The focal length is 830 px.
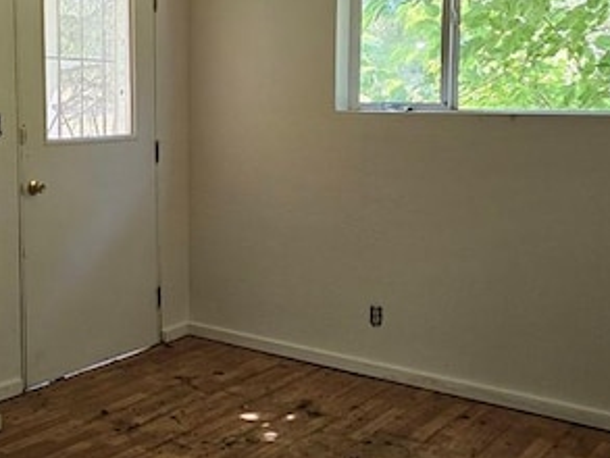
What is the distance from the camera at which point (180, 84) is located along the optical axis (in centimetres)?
440

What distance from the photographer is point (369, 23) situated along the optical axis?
3994 mm

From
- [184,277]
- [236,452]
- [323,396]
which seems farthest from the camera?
[184,277]

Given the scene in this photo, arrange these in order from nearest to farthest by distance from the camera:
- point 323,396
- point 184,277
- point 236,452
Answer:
point 236,452 < point 323,396 < point 184,277

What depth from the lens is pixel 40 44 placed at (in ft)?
11.5

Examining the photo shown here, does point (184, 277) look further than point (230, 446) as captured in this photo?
Yes

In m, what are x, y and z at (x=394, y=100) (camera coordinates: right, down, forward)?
(0.41, -0.61, 3.97)

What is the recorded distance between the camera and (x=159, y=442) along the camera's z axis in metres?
3.26

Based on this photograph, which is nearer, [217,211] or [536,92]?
[536,92]

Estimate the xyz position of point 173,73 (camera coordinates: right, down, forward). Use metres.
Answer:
(-0.70, -0.83, 4.34)

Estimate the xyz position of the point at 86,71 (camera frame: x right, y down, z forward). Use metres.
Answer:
(-1.04, -0.75, 3.79)

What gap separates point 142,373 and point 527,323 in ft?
5.79

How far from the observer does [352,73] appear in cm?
409

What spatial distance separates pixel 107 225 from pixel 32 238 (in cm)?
47

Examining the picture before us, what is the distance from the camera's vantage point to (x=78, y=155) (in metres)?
3.79

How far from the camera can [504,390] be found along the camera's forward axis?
382 cm

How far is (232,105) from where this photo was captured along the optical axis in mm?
4337

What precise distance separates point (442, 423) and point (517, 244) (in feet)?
2.66

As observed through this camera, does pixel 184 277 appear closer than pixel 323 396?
No

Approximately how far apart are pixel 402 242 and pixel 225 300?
110 cm

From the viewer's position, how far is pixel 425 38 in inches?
151

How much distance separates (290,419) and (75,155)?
1533 millimetres

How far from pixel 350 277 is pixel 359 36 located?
46.2 inches
